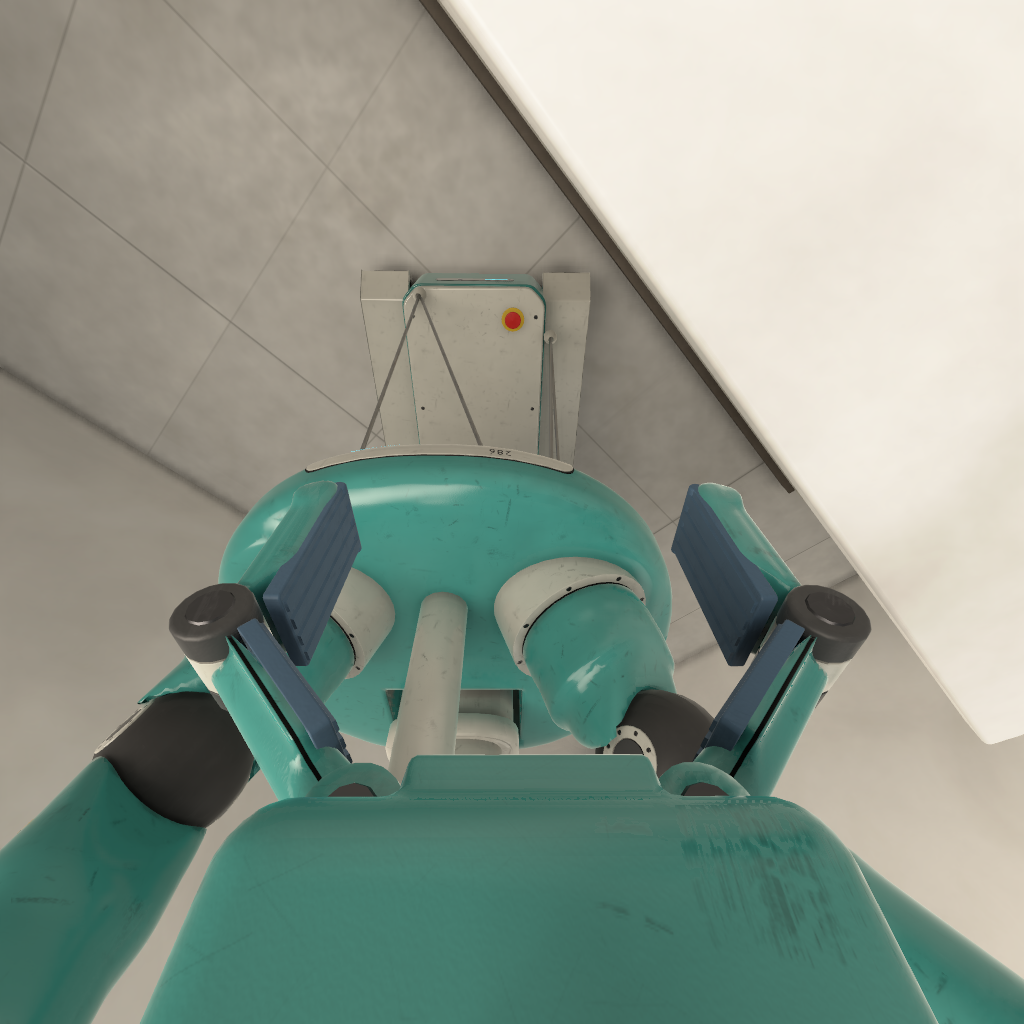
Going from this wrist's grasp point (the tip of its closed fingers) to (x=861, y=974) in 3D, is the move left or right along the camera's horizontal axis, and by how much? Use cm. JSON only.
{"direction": "right", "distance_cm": 2.9}

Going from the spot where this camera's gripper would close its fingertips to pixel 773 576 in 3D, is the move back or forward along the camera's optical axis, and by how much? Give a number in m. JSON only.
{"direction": "back", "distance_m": 0.037}

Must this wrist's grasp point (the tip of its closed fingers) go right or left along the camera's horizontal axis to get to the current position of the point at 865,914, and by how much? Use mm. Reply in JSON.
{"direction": "right", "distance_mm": 32}

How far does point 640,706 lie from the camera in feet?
1.192

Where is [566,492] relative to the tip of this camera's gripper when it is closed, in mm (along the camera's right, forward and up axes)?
(51, 302, 20)

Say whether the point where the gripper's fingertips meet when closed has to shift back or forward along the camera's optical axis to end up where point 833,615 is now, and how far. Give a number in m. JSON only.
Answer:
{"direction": "back", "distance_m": 0.048}

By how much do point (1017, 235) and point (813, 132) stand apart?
0.202 metres

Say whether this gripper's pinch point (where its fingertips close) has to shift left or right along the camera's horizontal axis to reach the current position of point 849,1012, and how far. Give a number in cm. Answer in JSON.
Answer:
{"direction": "right", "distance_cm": 2.6}

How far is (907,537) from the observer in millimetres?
558

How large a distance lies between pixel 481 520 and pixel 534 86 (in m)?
0.328

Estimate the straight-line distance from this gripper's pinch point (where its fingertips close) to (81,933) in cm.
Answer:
32.6

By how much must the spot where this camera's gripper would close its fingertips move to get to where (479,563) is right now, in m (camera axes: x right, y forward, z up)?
(-0.035, 0.329, -0.052)

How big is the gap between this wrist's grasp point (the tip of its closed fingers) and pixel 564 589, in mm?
308

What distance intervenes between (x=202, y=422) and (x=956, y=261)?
1583 millimetres

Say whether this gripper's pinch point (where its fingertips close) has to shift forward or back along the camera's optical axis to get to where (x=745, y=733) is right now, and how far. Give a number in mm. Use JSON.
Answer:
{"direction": "back", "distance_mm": 63}

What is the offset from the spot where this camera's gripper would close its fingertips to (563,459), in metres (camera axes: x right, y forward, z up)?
(0.137, 1.093, 0.143)

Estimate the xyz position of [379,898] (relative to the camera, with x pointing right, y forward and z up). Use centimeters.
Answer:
(-1.3, 4.3, -3.7)

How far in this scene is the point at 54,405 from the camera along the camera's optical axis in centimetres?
127.0

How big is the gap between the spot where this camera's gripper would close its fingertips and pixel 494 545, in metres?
0.318

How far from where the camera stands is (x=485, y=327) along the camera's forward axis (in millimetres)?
965
